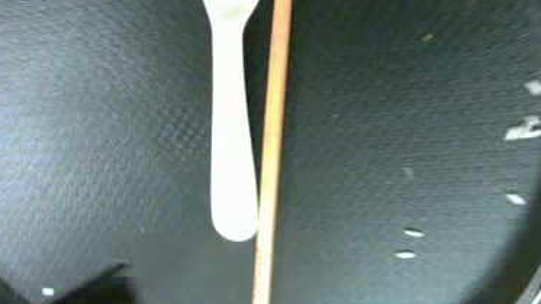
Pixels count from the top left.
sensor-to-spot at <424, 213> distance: 0.21 m.
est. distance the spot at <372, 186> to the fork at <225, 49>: 0.09 m.
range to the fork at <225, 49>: 0.20 m.
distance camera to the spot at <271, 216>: 0.24 m.
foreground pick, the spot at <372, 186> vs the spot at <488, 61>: The spot at <488, 61>.
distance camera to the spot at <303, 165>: 0.22 m.
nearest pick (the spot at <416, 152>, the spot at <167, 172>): The spot at <416, 152>.
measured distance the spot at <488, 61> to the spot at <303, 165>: 0.09 m.
